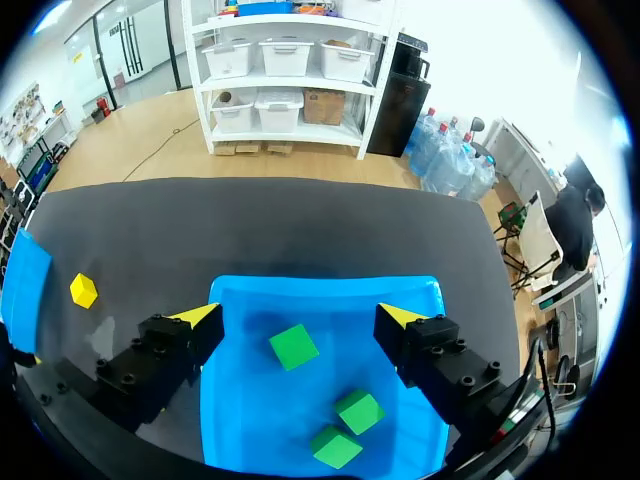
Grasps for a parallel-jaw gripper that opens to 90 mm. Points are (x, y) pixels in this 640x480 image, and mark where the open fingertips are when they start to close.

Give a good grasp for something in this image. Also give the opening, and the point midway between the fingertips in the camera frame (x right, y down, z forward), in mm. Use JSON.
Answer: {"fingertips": [[261, 354], [325, 341]], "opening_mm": 57, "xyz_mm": [-12, 100, 163]}

